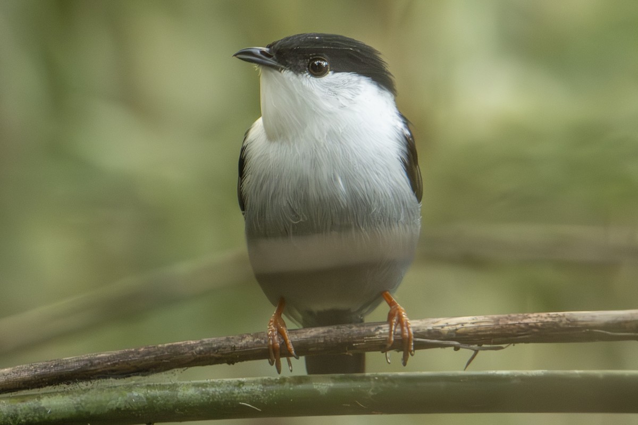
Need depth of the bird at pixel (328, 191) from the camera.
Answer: 22.4 cm
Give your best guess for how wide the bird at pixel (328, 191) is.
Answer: 4.8 cm
